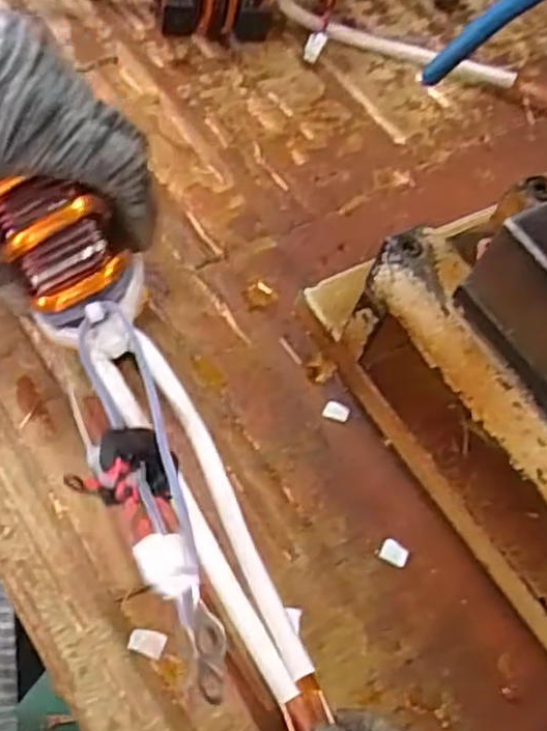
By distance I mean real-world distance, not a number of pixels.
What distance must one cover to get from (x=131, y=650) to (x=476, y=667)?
0.468ft

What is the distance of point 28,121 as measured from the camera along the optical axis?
0.891 ft

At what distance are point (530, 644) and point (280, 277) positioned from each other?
209mm

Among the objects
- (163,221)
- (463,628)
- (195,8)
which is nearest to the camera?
(463,628)

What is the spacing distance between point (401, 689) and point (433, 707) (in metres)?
0.014

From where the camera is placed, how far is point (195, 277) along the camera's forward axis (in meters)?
0.393

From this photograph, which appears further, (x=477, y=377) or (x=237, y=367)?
(x=237, y=367)

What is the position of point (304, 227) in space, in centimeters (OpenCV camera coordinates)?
(1.4, -7.3, 42.3)

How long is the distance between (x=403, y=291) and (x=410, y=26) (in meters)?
0.284

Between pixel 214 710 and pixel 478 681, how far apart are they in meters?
0.109

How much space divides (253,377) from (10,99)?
165mm

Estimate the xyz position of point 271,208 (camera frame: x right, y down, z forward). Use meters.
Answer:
(-0.003, -0.084, 0.424)

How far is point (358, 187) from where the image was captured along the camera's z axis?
44.5 centimetres

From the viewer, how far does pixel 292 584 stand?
0.313 metres

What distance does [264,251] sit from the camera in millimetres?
408

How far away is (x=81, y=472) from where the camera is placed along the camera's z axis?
320mm

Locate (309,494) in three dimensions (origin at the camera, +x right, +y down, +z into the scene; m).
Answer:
(0.015, 0.059, 0.339)

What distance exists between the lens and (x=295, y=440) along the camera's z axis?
13.85 inches

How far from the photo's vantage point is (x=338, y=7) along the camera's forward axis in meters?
0.520

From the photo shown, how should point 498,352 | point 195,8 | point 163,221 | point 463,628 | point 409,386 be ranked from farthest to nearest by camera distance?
1. point 195,8
2. point 163,221
3. point 409,386
4. point 463,628
5. point 498,352

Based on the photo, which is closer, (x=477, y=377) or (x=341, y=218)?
(x=477, y=377)

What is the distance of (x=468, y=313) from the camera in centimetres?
29.1
